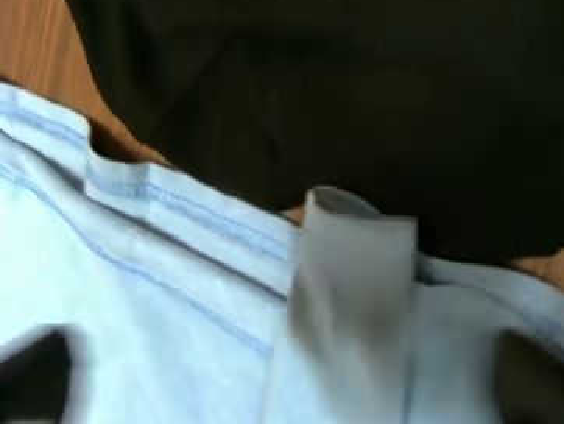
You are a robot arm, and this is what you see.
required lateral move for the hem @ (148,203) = left
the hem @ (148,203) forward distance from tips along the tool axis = 10 centimetres
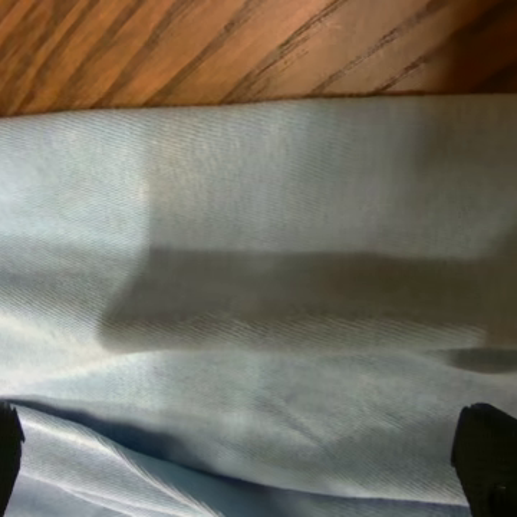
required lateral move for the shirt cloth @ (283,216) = right
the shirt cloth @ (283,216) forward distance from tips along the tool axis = 3 centimetres
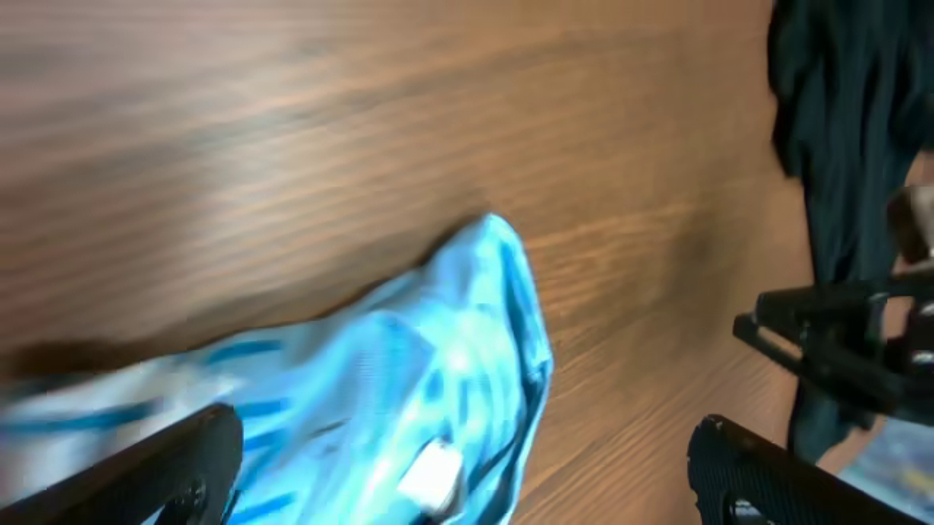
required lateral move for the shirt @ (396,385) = left
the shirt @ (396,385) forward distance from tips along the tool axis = 10 centimetres
